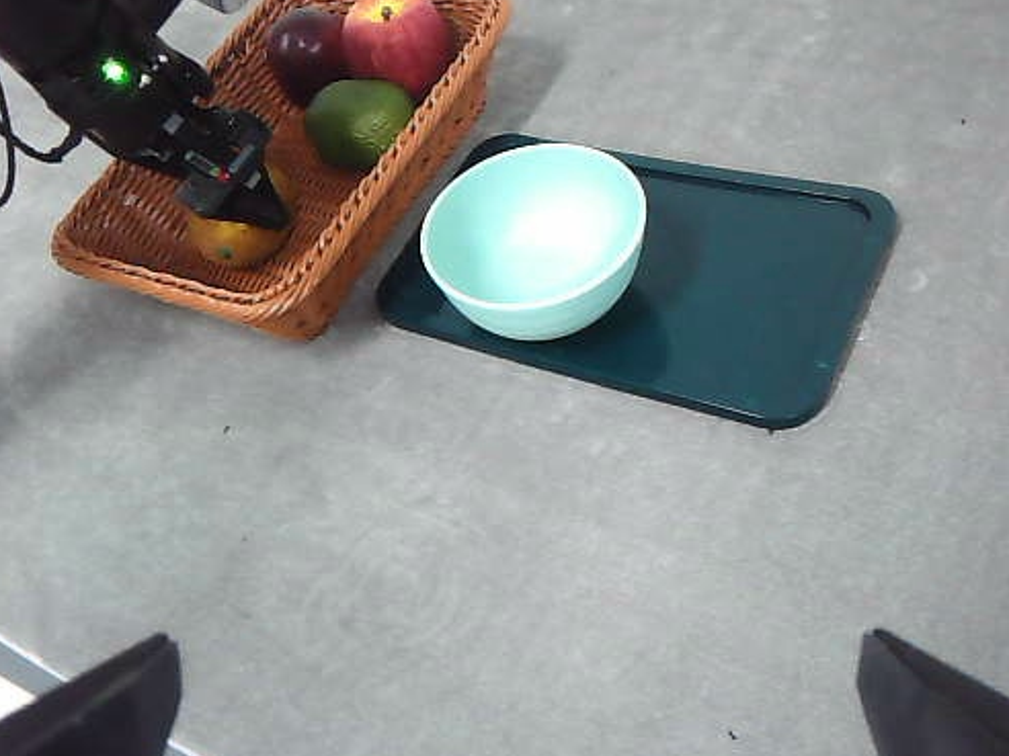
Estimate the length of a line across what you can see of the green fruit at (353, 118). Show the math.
True size: about 6.0 cm
Edges: (324, 158), (382, 81)
Size in pixels = sqrt((382 - 324)^2 + (158 - 81)^2) = 96 px
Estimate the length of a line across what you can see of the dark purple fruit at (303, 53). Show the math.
True size: about 5.4 cm
Edges: (275, 74), (341, 28)
Size in pixels = sqrt((341 - 275)^2 + (74 - 28)^2) = 80 px
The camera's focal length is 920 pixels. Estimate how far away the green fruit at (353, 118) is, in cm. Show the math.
Distance = focal length * true size / size in pixels = 920 * 6.0 / 96 = 57.5 cm
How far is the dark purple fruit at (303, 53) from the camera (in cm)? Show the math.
Distance = focal length * true size / size in pixels = 920 * 5.4 / 80 = 62.1 cm
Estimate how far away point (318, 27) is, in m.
0.604
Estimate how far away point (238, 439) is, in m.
0.523
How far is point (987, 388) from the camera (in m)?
0.441
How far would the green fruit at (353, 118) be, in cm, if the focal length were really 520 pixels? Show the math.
Distance = focal length * true size / size in pixels = 520 * 6.0 / 96 = 32.5 cm
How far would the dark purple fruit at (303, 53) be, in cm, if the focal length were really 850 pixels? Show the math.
Distance = focal length * true size / size in pixels = 850 * 5.4 / 80 = 57.4 cm
